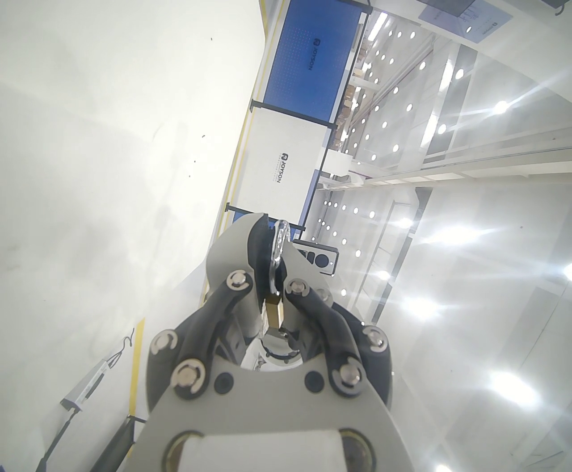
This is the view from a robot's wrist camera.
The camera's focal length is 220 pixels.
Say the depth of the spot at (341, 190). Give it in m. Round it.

7.53 m

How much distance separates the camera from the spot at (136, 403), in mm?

1833 mm

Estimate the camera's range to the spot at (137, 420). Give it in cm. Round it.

173 cm

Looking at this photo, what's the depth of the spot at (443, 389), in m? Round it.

3.07 m

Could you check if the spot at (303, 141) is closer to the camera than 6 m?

yes

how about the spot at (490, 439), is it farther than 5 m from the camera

no

